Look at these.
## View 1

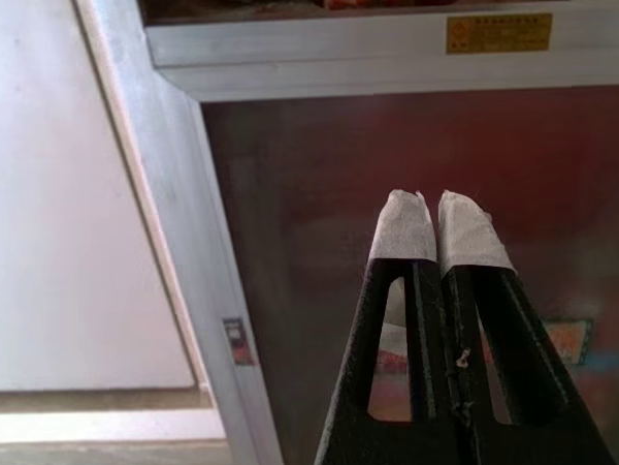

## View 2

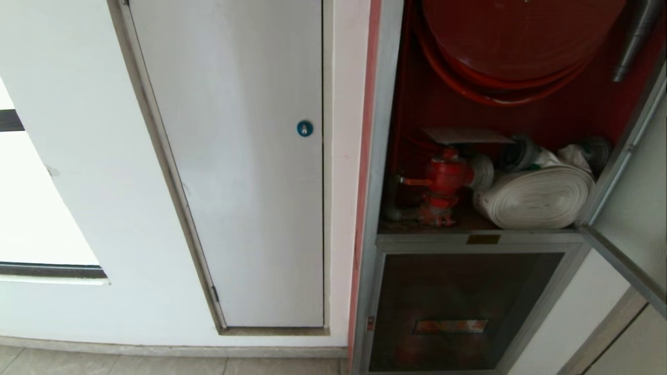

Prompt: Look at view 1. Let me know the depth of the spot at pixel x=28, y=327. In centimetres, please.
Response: 121.2 centimeters

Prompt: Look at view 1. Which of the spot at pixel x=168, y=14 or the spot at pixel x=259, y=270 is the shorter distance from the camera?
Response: The spot at pixel x=168, y=14

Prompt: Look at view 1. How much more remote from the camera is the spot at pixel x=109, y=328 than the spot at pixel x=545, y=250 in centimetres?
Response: 46.5 centimeters

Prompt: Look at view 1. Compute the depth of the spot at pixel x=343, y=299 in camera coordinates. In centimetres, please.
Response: 81.0 centimeters

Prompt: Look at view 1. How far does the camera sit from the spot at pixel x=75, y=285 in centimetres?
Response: 114.0 centimeters

